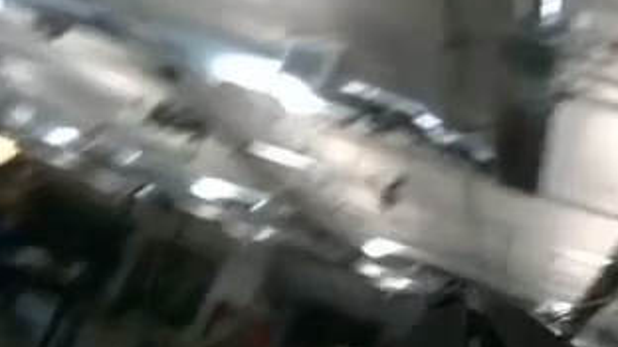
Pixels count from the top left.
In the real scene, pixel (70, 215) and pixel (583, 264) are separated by 3.26m, point to point.
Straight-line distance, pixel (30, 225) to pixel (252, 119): 1.70m.
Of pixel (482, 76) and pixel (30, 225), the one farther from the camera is pixel (30, 225).
